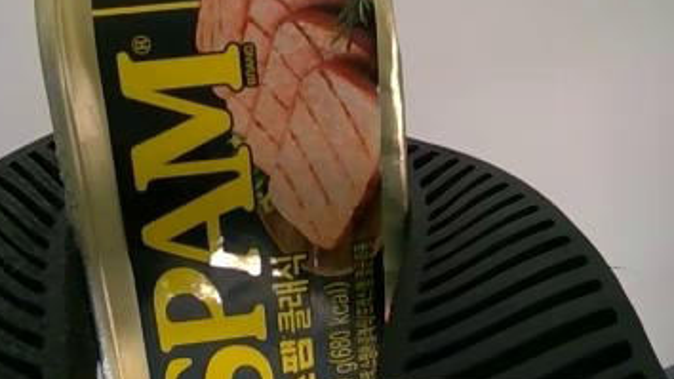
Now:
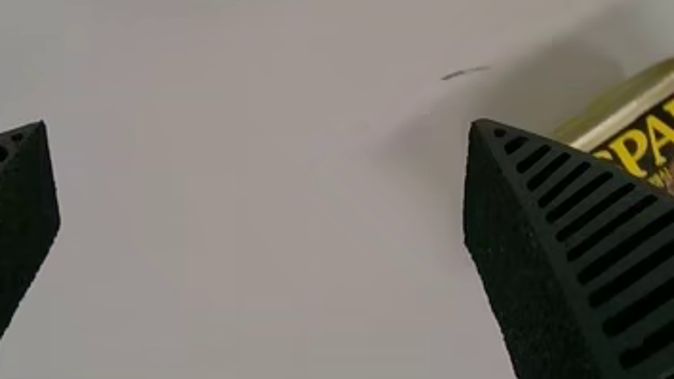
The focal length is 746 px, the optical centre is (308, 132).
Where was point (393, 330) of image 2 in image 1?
hidden
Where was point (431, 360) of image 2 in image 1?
hidden
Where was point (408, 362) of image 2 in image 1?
hidden
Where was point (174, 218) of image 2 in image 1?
out of view
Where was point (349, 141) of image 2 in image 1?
out of view
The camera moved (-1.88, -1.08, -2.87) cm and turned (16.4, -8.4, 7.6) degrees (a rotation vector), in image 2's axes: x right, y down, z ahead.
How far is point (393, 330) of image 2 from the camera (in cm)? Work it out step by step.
Same point in image 1: hidden, so can't triangulate
Estimated depth: about 31.0 cm
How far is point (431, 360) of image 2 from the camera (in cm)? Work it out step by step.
Same point in image 1: hidden, so can't triangulate
Estimated depth: about 30.9 cm
